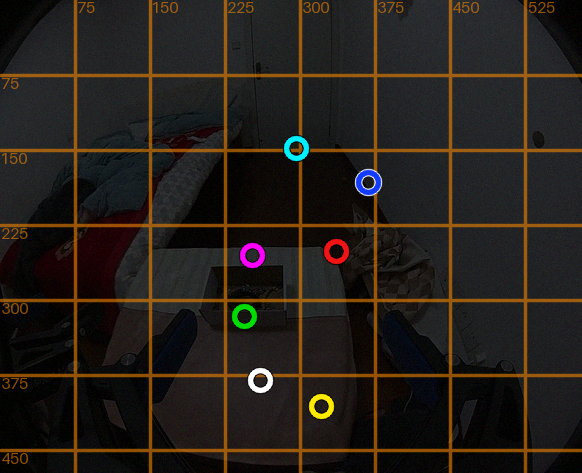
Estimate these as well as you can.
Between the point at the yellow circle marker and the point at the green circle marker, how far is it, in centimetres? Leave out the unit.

24.0

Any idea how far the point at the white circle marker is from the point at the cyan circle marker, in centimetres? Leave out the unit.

246.4

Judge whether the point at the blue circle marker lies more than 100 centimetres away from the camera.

Yes

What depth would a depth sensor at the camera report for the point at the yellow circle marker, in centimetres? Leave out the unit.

34.2

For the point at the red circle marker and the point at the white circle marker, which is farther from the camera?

point at the red circle marker

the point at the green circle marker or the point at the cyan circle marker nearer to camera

point at the green circle marker

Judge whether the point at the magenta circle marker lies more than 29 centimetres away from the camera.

Yes

